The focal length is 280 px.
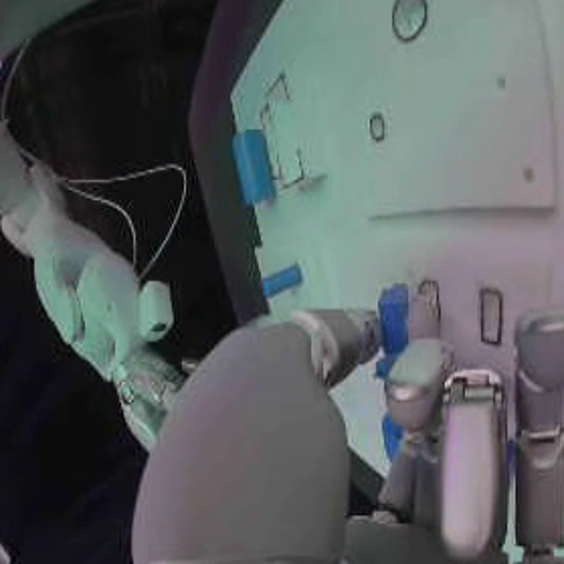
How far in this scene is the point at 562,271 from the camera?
7.1 centimetres

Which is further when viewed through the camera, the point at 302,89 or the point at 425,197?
the point at 302,89

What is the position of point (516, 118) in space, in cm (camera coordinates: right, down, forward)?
(8.1, -5.7, 7.5)

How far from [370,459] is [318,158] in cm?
25.1

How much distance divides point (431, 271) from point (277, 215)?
0.191 m

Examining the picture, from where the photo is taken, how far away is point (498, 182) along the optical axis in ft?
0.287

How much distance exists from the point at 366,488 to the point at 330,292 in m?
0.250

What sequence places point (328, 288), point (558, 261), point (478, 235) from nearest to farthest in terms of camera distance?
point (558, 261), point (478, 235), point (328, 288)

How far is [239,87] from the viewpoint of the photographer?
30.5cm

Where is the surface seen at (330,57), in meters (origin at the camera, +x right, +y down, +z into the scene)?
(0.023, -0.118, 0.162)

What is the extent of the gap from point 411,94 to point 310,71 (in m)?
0.091

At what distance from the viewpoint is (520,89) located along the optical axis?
0.071 m

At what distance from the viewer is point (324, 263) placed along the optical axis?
23.5cm

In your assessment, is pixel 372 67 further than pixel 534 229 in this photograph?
Yes

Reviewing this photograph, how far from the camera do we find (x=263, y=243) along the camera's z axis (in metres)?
0.355

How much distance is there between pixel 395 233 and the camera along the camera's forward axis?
15.4 cm

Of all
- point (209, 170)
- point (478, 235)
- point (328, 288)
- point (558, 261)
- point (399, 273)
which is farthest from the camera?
point (209, 170)

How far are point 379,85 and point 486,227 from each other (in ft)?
0.270

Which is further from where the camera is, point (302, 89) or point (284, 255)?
point (284, 255)

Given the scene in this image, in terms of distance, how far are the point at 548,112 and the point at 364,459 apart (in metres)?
0.311

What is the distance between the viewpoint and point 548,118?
64 mm

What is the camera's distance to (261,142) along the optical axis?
273 mm

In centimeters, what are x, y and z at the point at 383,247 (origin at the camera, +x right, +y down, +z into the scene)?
(6.2, -1.9, 16.6)
